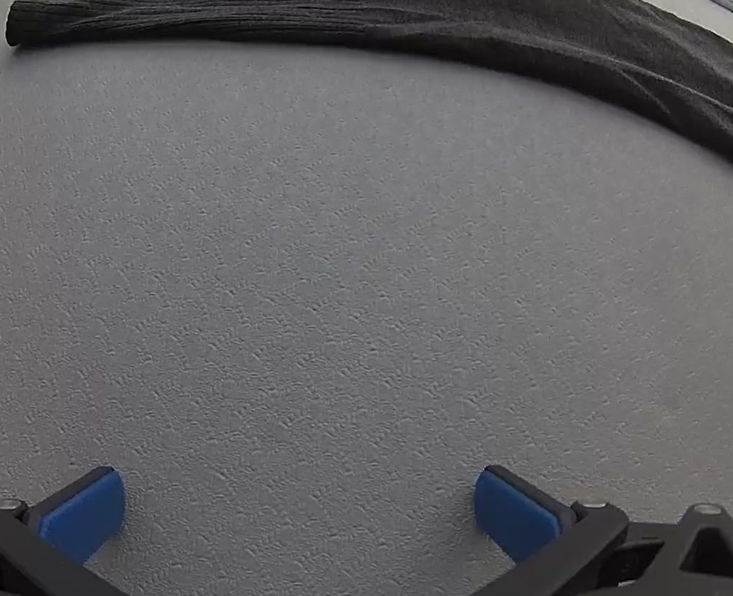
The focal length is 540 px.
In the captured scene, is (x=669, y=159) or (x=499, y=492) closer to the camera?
(x=499, y=492)

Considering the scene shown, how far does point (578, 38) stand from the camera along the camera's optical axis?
27.0 cm

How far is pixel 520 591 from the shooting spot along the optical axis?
68 millimetres

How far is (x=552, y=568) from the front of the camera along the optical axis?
2.88 inches

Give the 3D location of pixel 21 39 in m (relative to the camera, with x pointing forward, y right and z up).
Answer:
(0.226, -0.182, 0.149)

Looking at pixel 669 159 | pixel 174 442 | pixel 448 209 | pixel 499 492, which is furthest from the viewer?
pixel 669 159

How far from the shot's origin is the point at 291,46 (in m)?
0.239

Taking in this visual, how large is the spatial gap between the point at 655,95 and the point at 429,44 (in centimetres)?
12.6

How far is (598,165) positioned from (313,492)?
0.613ft

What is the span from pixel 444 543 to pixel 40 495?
12.4 cm

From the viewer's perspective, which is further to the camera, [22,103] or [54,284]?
[22,103]

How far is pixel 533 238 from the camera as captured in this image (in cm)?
20.0

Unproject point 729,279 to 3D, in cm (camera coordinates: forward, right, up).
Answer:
(20.9, 17.0, 1.3)

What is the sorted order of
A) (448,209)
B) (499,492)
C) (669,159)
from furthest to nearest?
(669,159) → (448,209) → (499,492)

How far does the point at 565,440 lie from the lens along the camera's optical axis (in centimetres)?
16.4

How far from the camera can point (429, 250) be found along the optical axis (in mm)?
191

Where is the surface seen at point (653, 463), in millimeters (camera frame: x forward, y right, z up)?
(164, 103, -55)

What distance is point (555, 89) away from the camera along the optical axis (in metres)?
0.248

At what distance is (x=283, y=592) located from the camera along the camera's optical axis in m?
0.133

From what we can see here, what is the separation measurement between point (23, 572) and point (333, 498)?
0.098 metres

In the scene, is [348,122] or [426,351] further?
[348,122]

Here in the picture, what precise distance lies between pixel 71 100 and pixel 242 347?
0.154 m

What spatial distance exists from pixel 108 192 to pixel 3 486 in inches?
4.56
